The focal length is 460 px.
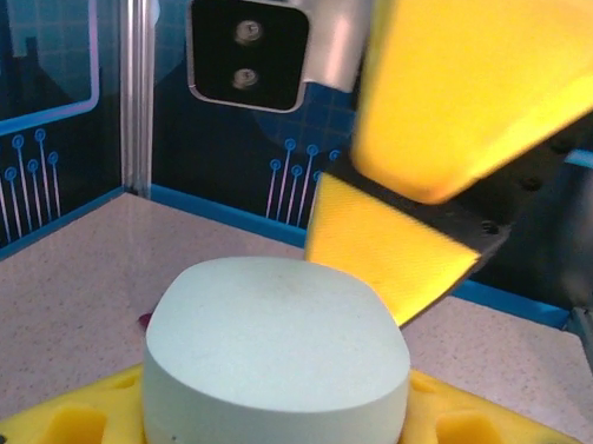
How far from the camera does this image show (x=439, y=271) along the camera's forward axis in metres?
0.139

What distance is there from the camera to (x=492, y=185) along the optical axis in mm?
150

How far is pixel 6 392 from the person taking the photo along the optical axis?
0.387 m

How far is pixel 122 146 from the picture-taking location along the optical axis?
2.547ft

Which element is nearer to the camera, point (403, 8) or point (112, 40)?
point (403, 8)

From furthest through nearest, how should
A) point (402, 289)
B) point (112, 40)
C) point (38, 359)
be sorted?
point (112, 40) > point (38, 359) > point (402, 289)

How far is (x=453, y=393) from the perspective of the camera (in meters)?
0.075

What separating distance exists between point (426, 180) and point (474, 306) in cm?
61.4

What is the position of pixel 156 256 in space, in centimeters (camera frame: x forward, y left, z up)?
(61.4, 19.1, -4.7)

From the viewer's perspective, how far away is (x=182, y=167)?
2.619 feet

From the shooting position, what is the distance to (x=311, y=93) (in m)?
0.674

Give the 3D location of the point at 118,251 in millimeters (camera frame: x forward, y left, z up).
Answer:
(608, 242, -40)

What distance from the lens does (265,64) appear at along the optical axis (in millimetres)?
150

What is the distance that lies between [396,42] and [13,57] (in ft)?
1.996

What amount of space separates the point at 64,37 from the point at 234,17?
1.873 ft

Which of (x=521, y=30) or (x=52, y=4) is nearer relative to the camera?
(x=521, y=30)

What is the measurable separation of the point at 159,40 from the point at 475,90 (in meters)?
0.741

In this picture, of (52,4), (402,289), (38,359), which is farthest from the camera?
(52,4)

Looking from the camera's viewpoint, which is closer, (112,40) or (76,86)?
(76,86)

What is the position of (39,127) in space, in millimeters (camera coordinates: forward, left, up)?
(599, 349, 128)

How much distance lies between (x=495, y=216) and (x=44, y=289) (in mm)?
515

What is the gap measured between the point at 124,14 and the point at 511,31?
73.6 centimetres

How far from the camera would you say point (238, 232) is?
27.81 inches
